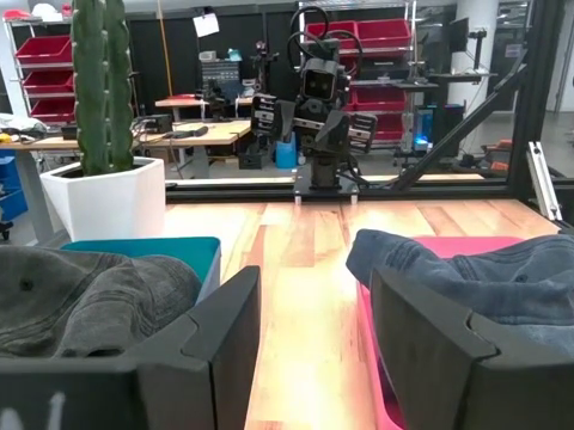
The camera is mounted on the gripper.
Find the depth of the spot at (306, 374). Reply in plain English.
The camera sees the spot at (306, 374) at a depth of 32.8 centimetres.
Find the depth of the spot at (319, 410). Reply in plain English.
The camera sees the spot at (319, 410) at a depth of 29.3 centimetres.
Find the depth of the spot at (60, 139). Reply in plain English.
The camera sees the spot at (60, 139) at a depth of 220.7 centimetres.
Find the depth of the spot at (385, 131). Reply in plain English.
The camera sees the spot at (385, 131) at a depth of 381.4 centimetres.
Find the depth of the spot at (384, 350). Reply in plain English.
The camera sees the spot at (384, 350) at a depth of 9.5 centimetres.
